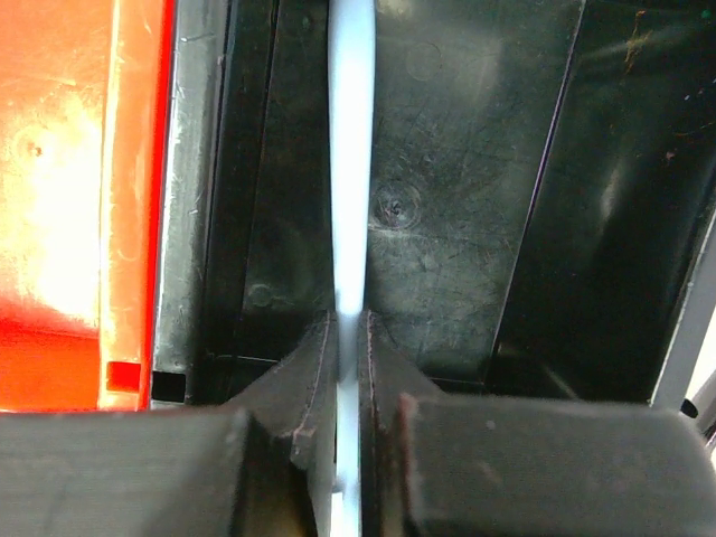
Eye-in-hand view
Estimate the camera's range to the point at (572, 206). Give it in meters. 0.147 meters.
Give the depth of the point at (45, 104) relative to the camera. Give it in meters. 0.149 meters.
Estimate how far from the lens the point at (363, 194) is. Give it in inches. 5.3 inches.
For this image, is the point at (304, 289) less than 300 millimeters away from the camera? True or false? True.
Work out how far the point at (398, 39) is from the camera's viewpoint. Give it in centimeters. 15.2 centimeters.
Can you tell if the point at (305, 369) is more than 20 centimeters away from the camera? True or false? False.
